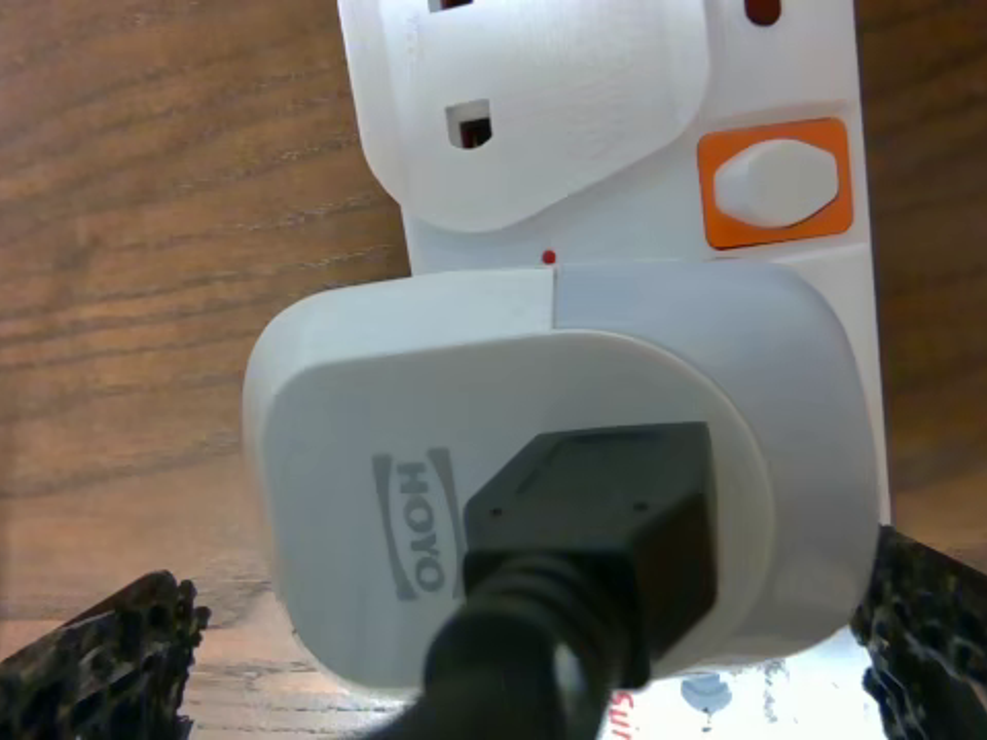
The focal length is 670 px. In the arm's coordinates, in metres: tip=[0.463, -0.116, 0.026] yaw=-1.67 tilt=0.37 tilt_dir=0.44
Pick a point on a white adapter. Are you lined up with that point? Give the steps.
White adapter: pixel (613, 140)
Where the gripper would land: (494, 611)
Error right in the image: about 0.015 m
Error up in the image: about 0.064 m
Image right, in the arm's axes = (cos(yaw), sin(yaw)) = (cos(-1.67), sin(-1.67)) = (-0.099, -0.995)
Image up, in the arm's axes = (-sin(yaw), cos(yaw)) = (0.995, -0.099)
Move = error right * image right + error up * image up = 0.015 * (-0.099, -0.995) + 0.064 * (0.995, -0.099) = (0.062, -0.021) m
New position = tip + move = (0.463, -0.116) + (0.062, -0.021) = (0.525, -0.137) m
Distance to move = sqrt(0.062^2 + (-0.021)^2) = 0.065 m
Lined up (within 0.02 m)? 0.065 >= 0.02, so no
